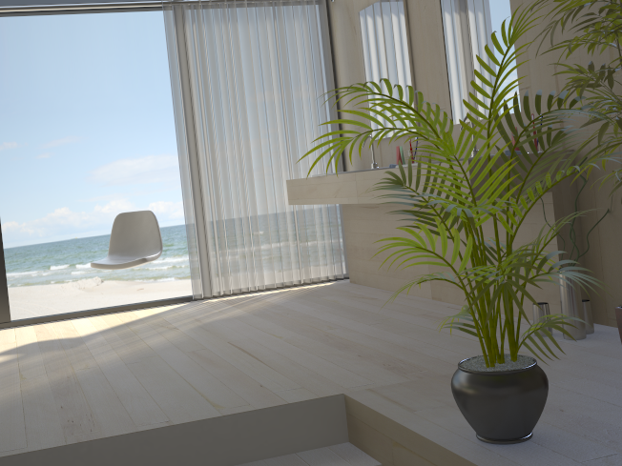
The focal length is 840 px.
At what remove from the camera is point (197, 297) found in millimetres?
5760

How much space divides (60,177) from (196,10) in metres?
10.4

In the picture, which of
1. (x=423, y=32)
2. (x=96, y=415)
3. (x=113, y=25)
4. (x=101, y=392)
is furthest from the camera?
(x=113, y=25)

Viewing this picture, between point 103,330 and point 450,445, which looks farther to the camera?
point 103,330

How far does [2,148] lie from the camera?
15.0 meters

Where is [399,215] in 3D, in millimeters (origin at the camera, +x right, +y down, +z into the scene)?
(536, -107, 5194)

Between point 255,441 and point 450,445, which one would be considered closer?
point 450,445

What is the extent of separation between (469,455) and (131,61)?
14364 mm

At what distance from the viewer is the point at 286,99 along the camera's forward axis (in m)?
5.98

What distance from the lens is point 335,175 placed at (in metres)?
5.02

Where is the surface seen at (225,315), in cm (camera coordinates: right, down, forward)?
(-51, 50, 507)

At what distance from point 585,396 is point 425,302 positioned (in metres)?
2.15

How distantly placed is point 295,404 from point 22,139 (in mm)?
13444

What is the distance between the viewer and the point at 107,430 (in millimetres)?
2817

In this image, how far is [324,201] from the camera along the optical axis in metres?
5.23

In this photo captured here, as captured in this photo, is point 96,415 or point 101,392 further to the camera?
point 101,392

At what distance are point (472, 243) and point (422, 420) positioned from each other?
0.59 m

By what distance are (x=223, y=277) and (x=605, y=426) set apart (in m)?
3.74

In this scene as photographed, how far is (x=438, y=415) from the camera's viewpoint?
8.72 ft

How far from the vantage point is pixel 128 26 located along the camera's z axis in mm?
15547

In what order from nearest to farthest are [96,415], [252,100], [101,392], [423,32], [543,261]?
[543,261], [96,415], [101,392], [423,32], [252,100]

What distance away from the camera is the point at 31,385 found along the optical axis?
3.63 m

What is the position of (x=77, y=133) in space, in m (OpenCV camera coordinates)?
(-4.34, -1.84, 15.42)
